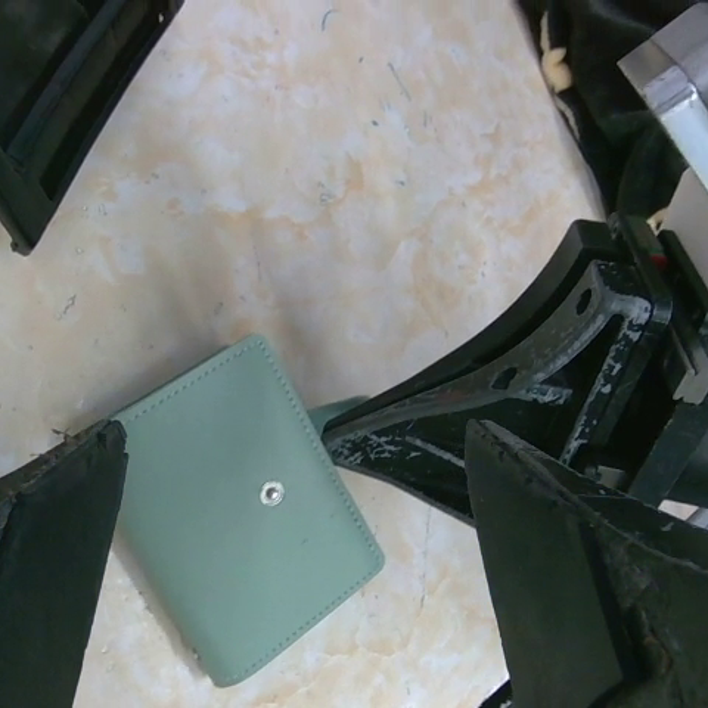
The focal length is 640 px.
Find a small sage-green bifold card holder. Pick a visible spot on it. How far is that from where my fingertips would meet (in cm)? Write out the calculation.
Where the fingertips would meet: at (293, 437), depth ≈ 14.9 cm
Small sage-green bifold card holder: at (254, 549), depth ≈ 22.5 cm
Ahead = object depth − fingertip depth = 22.5 − 14.9 = 7.6 cm
Right of the fingertips ≈ -1.4 cm
Down from the fingertips ≈ 5.0 cm
Distance = √(ahead² + right² + down²) = √(7.6² + (-1.4)² + 5.0²) = 9.2 cm
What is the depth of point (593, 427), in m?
0.18
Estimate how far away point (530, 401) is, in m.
0.20
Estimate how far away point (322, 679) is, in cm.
26.4
